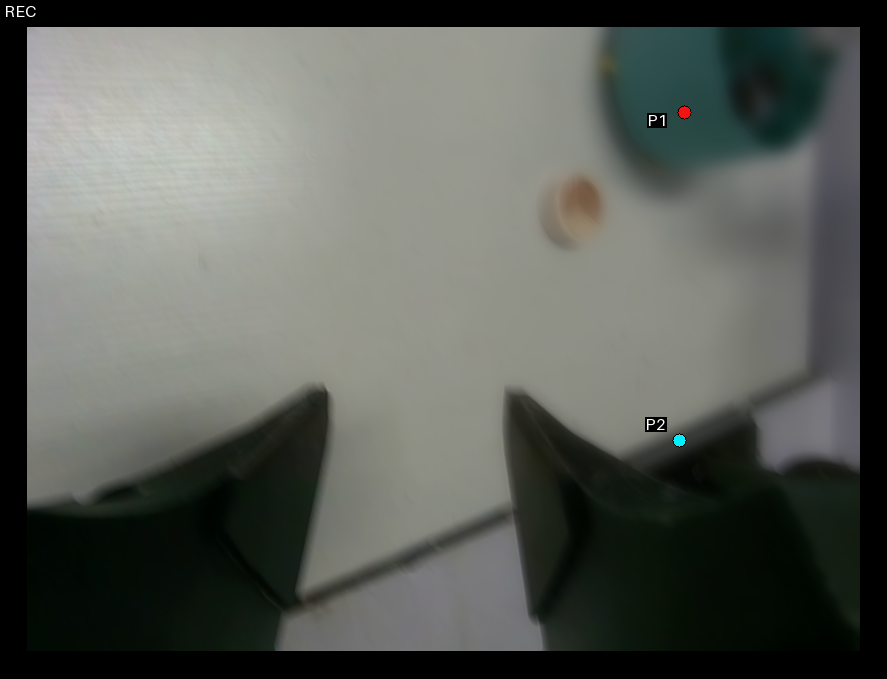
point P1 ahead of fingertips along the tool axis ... 256 mm.
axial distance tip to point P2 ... 154 mm.
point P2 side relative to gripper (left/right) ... Right.
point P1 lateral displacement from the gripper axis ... Right by 173 mm.
